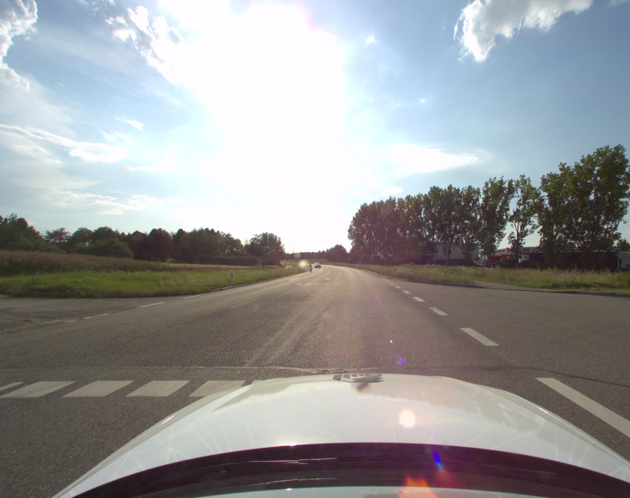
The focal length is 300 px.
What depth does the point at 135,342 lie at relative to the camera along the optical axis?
259 inches

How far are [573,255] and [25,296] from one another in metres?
62.0

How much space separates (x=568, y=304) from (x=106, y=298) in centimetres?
1850

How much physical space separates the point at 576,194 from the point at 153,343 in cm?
5161

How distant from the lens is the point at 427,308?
9406 mm

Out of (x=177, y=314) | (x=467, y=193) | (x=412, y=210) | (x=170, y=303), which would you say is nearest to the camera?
(x=177, y=314)

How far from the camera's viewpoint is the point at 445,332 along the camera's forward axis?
6.18m

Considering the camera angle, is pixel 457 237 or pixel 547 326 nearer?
pixel 547 326

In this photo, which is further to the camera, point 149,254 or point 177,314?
point 149,254

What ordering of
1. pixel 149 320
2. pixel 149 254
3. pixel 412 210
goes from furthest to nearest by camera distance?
1. pixel 412 210
2. pixel 149 254
3. pixel 149 320

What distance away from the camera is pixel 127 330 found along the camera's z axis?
7.80 meters

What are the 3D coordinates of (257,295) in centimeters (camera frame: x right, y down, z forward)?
(-280, 234, 1582)

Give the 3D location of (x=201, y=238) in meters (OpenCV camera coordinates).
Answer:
(-23.96, -2.19, 69.52)

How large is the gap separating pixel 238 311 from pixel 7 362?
17.8 feet

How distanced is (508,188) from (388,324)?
5999 centimetres

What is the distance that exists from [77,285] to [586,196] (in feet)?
171

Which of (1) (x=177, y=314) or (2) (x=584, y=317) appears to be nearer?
(2) (x=584, y=317)

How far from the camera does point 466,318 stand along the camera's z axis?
25.1ft

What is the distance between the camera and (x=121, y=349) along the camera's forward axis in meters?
5.97

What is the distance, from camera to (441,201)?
223 ft

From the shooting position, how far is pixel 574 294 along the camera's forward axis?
12.8 meters

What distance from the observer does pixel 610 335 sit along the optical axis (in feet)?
17.8

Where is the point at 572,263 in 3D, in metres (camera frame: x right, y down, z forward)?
(38.15, 2.07, 40.27)
